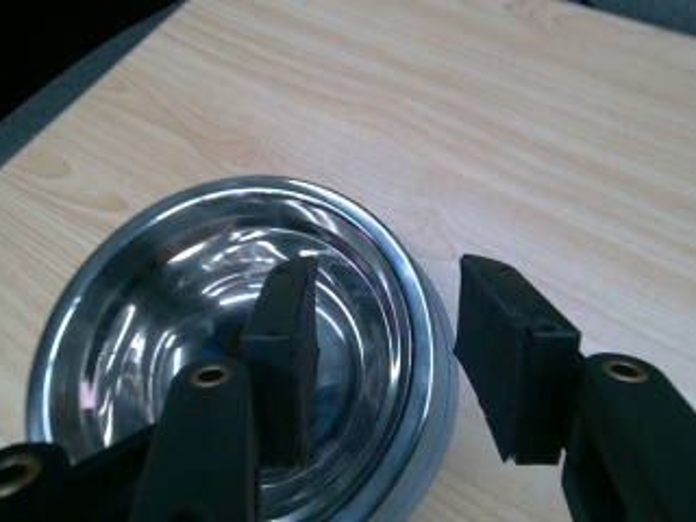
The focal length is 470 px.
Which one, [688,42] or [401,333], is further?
[688,42]

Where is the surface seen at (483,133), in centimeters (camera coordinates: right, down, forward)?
(7.1, -6.6, 24.6)

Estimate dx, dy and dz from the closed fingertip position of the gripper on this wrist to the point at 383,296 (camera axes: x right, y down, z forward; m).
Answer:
(0.004, 0.007, 0.061)

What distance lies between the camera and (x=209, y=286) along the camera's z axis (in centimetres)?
19.9

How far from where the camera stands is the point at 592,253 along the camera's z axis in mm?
209

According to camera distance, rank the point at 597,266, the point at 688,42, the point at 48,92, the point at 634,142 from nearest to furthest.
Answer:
the point at 597,266
the point at 634,142
the point at 688,42
the point at 48,92

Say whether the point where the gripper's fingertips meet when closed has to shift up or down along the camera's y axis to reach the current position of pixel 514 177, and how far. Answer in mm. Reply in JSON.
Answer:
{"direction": "up", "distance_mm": 48}

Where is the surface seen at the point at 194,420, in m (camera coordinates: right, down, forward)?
(-0.020, 0.021, 0.061)

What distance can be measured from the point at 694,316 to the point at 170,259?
215mm

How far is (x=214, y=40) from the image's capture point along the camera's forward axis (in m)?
0.306

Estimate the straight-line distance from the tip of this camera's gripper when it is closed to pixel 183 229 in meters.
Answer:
0.109

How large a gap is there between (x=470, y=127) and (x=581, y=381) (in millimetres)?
201

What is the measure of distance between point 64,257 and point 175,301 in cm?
9.0

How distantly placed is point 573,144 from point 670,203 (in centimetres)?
5.2

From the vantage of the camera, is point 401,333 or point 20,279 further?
point 20,279

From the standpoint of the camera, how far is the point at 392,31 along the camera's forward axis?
0.289m

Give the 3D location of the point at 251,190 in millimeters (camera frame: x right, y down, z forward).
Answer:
(-38, -28, 186)

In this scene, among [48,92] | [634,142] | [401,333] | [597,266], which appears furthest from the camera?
[48,92]

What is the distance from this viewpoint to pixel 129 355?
7.40 inches

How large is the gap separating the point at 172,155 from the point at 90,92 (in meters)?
0.087

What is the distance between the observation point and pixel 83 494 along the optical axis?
6.1 centimetres

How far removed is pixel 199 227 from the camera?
190mm

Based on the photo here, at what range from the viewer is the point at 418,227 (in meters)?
0.226

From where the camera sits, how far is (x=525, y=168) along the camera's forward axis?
0.233m

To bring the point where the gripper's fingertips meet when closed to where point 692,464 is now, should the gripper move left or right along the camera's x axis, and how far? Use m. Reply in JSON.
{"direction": "right", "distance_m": 0.030}

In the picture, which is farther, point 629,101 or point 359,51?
point 359,51

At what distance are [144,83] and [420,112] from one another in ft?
0.573
